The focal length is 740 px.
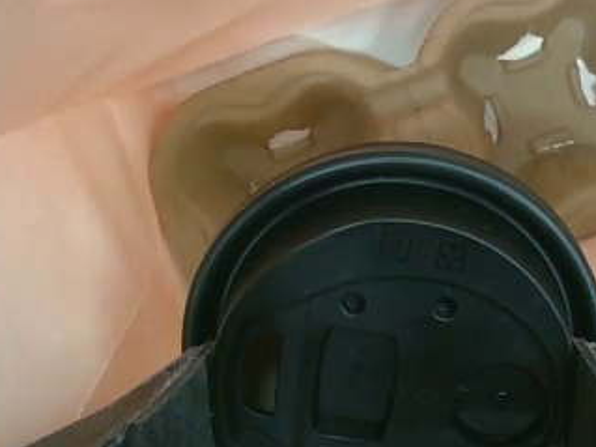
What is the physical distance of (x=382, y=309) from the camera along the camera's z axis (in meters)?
0.133

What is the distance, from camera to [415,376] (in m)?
0.137

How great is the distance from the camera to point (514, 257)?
12.8 cm

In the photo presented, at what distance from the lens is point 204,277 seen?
146 mm

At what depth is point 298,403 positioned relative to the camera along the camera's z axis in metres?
0.141

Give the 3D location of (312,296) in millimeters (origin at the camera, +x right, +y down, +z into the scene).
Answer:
(3, 13, 134)

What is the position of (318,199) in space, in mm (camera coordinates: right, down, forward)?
(4, -5, 141)

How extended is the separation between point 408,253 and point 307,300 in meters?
0.020

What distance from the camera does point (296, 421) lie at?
5.58 inches

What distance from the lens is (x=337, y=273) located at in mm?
132

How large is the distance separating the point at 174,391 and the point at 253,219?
38mm

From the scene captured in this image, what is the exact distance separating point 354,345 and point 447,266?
2.4 centimetres

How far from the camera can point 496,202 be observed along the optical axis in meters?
0.136

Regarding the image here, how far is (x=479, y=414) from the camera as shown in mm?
137

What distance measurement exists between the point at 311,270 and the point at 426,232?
0.86 inches

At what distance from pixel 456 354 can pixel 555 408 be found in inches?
0.90

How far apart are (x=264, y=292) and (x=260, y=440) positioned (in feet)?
0.103

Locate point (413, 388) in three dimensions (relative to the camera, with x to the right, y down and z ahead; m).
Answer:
(0.022, 0.031, 0.137)
